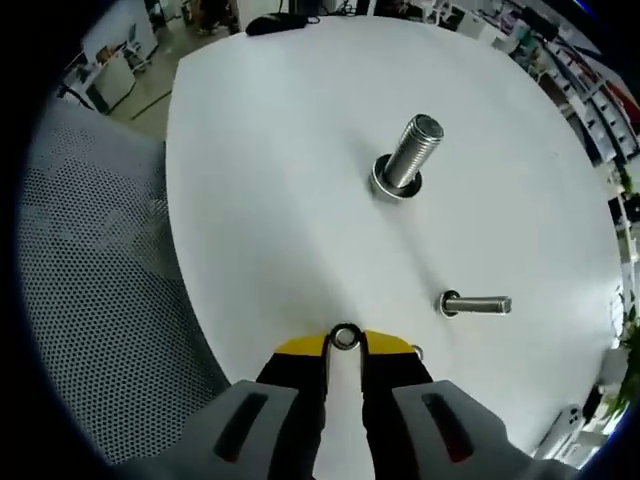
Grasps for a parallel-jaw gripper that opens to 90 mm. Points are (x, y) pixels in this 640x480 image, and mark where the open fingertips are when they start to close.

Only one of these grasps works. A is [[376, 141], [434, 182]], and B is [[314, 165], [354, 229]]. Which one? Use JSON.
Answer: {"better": "A", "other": "misses"}

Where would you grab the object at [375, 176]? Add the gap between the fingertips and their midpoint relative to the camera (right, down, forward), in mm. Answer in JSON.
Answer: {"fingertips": [[386, 134], [425, 186]], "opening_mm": 42, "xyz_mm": [42, -49, 117]}

